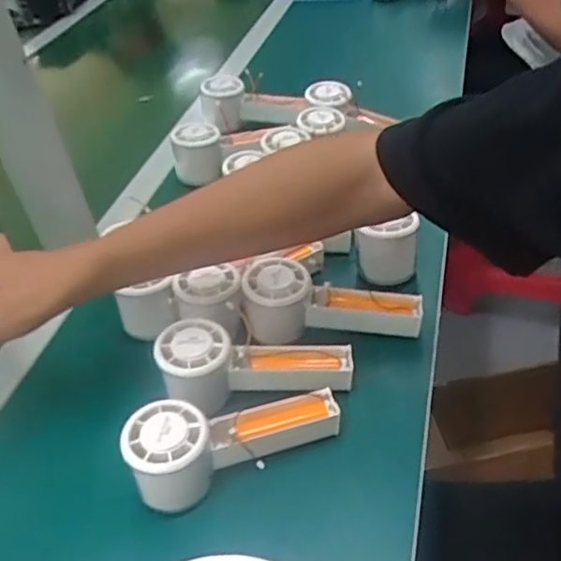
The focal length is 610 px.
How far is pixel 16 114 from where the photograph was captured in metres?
0.55

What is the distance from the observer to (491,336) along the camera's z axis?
1.40m

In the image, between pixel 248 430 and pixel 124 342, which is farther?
pixel 124 342

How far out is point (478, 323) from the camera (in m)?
1.42

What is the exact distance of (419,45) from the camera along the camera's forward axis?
105.7cm

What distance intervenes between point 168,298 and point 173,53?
0.99 m

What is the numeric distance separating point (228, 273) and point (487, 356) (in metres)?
1.02

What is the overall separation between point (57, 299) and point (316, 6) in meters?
0.92

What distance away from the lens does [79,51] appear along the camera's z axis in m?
1.27

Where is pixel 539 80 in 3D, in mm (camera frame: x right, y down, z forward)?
(141, -109, 327)

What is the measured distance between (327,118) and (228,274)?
27.3cm

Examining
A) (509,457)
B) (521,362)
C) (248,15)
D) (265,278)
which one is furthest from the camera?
(248,15)

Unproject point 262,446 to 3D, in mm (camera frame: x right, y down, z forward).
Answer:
(-13, 118, 429)

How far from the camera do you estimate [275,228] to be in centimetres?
41.5

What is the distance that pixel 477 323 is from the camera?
1.42 m

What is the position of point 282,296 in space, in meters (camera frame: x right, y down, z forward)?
(0.002, 0.013, 0.494)

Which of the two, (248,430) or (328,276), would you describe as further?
(328,276)

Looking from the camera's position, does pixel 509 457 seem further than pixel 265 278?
Yes

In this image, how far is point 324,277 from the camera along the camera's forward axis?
592mm

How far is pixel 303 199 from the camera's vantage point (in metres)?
0.41

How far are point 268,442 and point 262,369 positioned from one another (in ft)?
0.20

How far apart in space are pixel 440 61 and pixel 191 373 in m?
0.87

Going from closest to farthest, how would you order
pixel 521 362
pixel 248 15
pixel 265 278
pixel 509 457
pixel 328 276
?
1. pixel 265 278
2. pixel 328 276
3. pixel 509 457
4. pixel 521 362
5. pixel 248 15
